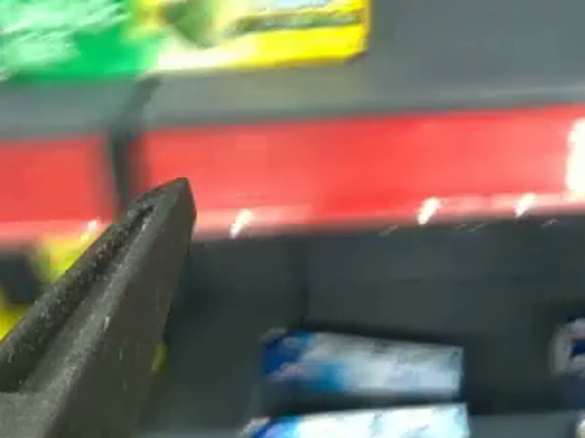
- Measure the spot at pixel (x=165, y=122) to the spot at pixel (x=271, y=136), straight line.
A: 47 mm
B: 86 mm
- A: 47 mm
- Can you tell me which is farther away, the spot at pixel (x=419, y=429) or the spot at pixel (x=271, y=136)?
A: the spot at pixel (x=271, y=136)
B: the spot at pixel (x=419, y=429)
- B: the spot at pixel (x=419, y=429)
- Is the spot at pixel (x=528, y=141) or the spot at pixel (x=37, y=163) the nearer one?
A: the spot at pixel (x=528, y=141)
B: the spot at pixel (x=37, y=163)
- A: the spot at pixel (x=528, y=141)
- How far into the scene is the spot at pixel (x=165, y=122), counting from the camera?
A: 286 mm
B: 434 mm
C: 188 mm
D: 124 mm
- A: 286 mm
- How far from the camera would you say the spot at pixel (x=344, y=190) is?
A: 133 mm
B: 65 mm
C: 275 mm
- C: 275 mm
